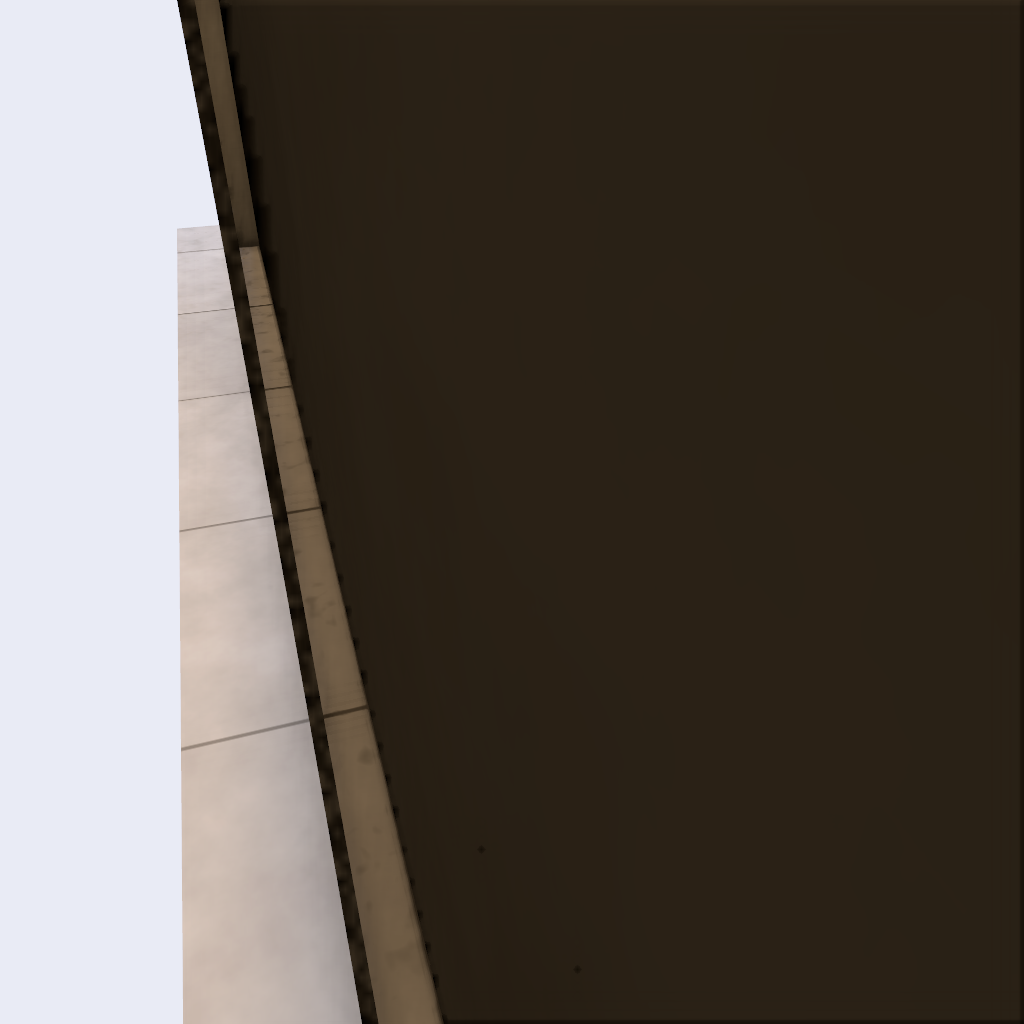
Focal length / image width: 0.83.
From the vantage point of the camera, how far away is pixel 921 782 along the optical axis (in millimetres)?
76

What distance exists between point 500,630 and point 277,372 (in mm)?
1484

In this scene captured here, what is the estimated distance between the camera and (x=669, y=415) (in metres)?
0.112

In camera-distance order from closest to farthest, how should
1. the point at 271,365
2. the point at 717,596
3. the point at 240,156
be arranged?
the point at 717,596, the point at 271,365, the point at 240,156

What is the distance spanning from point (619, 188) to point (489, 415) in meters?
0.093

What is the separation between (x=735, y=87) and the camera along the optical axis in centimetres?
8.5

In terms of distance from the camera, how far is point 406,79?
0.743 ft

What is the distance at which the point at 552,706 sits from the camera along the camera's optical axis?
0.194m

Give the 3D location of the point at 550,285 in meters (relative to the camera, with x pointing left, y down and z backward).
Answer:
(-0.007, -0.039, -0.147)

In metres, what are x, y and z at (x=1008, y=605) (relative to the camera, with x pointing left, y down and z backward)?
(-0.037, 0.007, -0.063)

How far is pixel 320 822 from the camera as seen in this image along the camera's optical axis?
0.840 m

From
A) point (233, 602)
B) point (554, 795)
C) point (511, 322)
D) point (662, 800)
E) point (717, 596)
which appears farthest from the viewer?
point (233, 602)

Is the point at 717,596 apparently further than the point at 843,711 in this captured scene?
Yes

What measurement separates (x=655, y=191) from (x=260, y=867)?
828 mm

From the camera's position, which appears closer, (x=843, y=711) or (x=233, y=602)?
(x=843, y=711)

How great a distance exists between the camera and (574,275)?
13.5 cm

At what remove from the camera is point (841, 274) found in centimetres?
7.5

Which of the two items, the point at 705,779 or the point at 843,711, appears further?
the point at 705,779

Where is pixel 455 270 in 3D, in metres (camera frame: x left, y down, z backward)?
(0.014, -0.059, -0.211)

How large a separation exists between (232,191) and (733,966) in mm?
2269

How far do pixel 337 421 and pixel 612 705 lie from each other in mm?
548

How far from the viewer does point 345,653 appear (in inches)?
40.38
